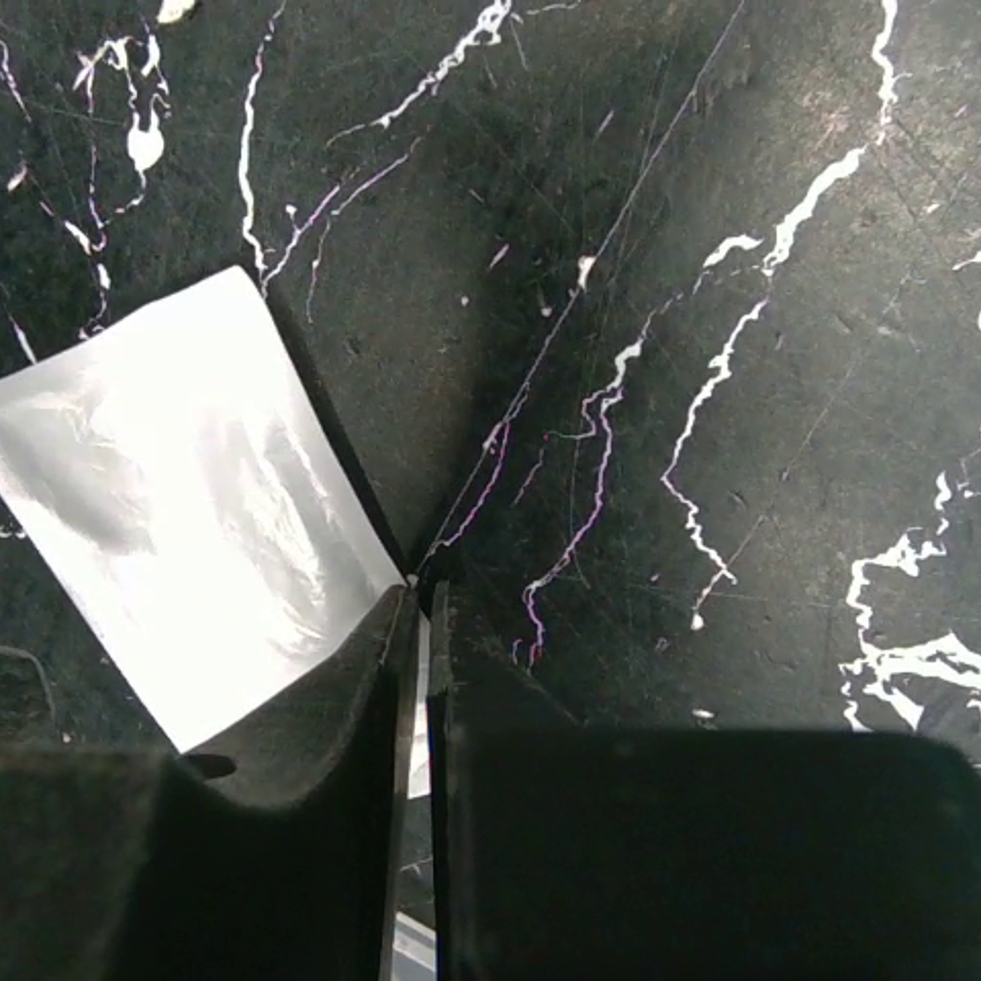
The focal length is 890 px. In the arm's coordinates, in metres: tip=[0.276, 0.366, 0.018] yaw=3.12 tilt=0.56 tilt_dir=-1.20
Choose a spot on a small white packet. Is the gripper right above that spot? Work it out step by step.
Small white packet: at (150, 448)
Where the gripper would land: (425, 596)
Gap right in the image ≈ -0.048 m
Gap up in the image ≈ 0.024 m
Image right, in the arm's axes = (cos(yaw), sin(yaw)) = (cos(3.12), sin(3.12)) = (-1.000, 0.022)
Image up, in the arm's axes = (-sin(yaw), cos(yaw)) = (-0.022, -1.000)
Move = gap right × image right + gap up × image up = -0.048 × (-1.000, 0.022) + 0.024 × (-0.022, -1.000) = (0.047, -0.025) m
Target = tip + move = (0.276, 0.366) + (0.047, -0.025) = (0.323, 0.341) m
Length of the move = √(0.047² + (-0.025)²) = 0.053 m
Lined up (within 0.02 m)? 0.053 ≥ 0.02, so no
